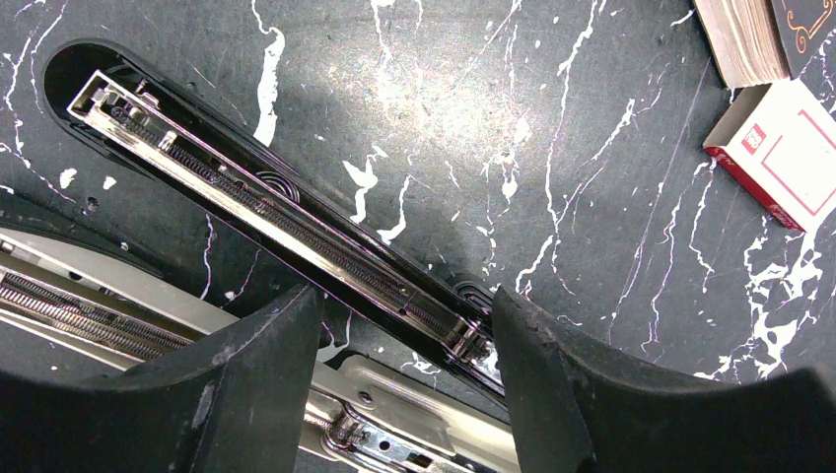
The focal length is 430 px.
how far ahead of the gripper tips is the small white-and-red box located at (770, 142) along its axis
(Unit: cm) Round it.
I'd say 6 cm.
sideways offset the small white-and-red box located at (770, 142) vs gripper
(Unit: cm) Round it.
Approximately 15 cm to the right.
